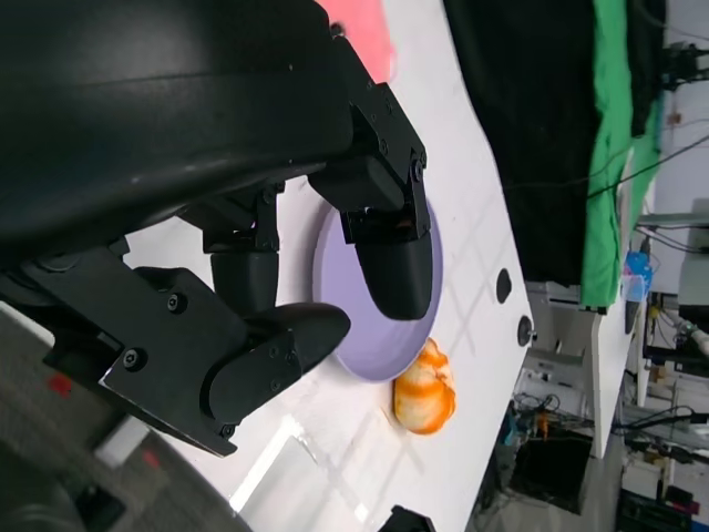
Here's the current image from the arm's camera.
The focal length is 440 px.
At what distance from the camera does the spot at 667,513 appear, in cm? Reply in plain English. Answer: I'd say 509.4cm.
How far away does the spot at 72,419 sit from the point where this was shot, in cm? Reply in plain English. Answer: 81.3cm from the camera.
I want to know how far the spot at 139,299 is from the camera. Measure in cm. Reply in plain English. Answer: The camera is 7.9cm from the spot at 139,299.
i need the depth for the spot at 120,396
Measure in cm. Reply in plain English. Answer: About 7.7cm from the camera.
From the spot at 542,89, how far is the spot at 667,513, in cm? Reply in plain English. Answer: They're about 628.5cm apart.
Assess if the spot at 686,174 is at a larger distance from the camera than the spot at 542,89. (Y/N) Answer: Y
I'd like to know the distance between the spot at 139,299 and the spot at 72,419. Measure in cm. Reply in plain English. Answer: It comes to 93.1cm.
